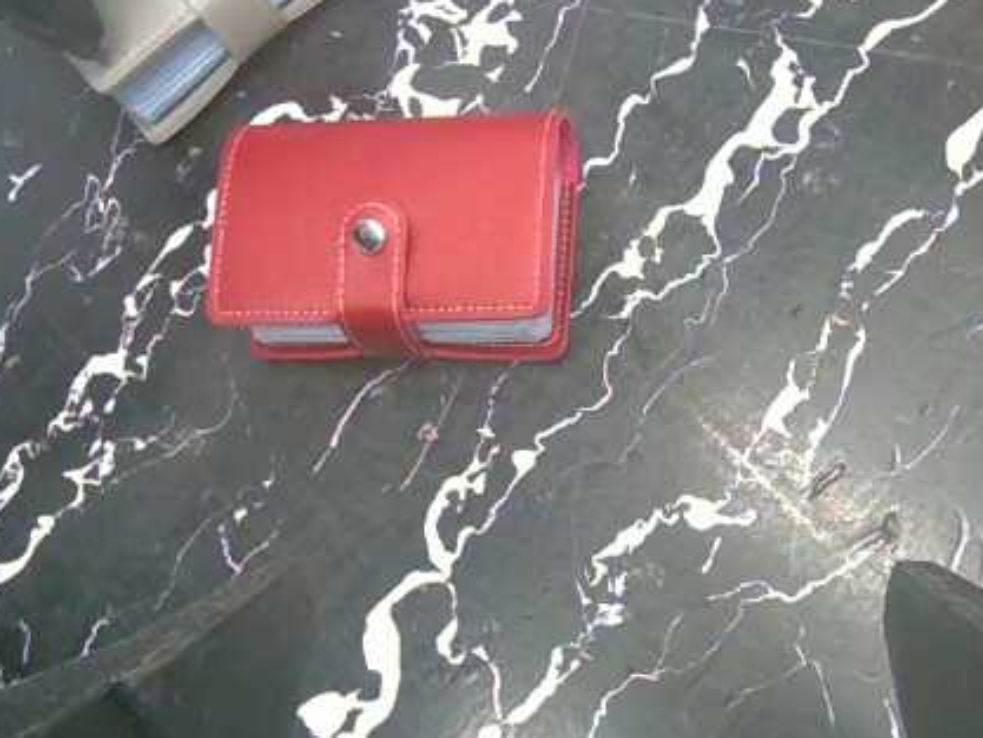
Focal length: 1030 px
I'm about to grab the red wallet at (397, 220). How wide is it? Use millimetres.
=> approximately 70 mm
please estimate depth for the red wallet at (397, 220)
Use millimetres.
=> approximately 292 mm
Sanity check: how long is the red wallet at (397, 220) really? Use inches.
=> approximately 4.2 in
